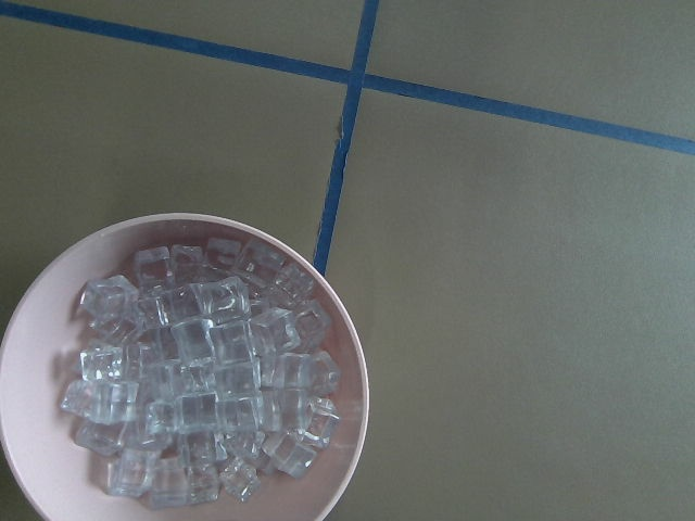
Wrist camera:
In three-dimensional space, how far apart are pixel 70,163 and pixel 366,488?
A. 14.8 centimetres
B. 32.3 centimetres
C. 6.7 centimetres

B

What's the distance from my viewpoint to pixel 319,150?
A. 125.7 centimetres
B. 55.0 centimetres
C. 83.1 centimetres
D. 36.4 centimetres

D

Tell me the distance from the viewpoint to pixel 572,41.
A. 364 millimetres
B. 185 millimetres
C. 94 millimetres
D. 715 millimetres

A

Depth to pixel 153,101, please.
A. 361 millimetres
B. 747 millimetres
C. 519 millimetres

A

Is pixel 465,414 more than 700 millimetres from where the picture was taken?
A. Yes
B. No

B

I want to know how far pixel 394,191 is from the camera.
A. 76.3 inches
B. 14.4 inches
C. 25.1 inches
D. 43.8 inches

B

